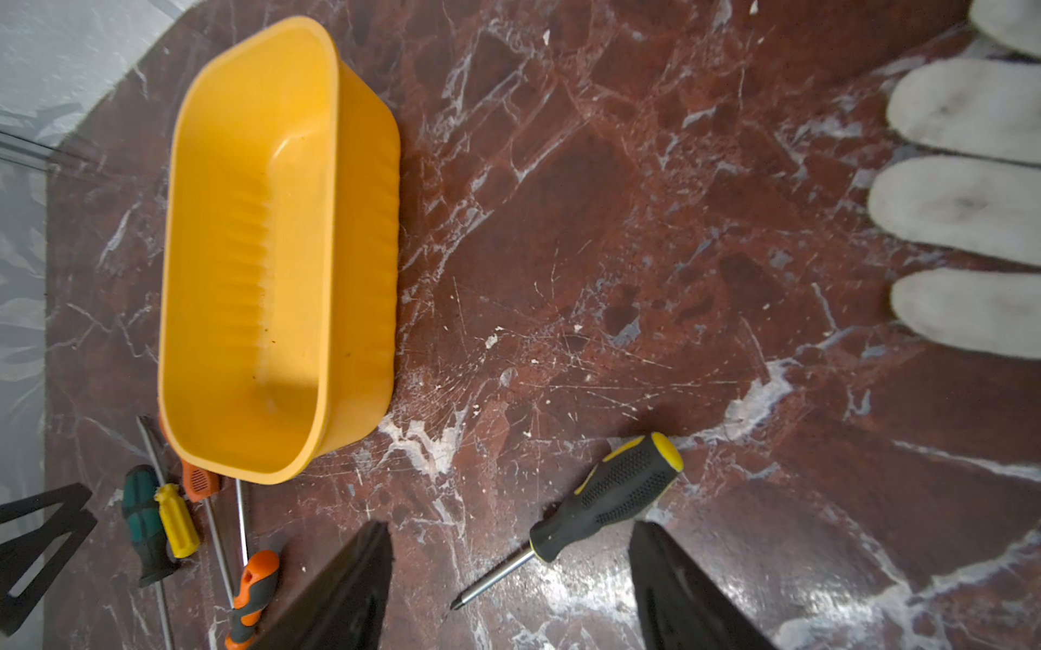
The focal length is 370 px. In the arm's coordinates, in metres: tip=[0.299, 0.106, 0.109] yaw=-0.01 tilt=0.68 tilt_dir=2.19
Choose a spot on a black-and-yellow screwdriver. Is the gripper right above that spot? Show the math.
Black-and-yellow screwdriver: at (609, 497)
Spot straight below the gripper: (597, 447)
Gap right in the image ≈ 0.010 m
Gap up in the image ≈ -0.015 m
Image right, in the arm's axes = (cos(yaw), sin(yaw)) = (cos(-0.01), sin(-0.01)) = (1.000, -0.010)
Image up, in the arm's axes = (-sin(yaw), cos(yaw)) = (0.010, 1.000)
Move = gap right × image right + gap up × image up = 0.010 × (1.000, -0.010) + (-0.015) × (0.010, 1.000) = (0.010, -0.015) m
Goal = tip + move = (0.299, 0.106) + (0.010, -0.015) = (0.309, 0.091) m
Length of the move = √(0.010² + (-0.015)²) = 0.018 m
Lined up (within 0.02 m)? 0.018 < 0.02, so yes
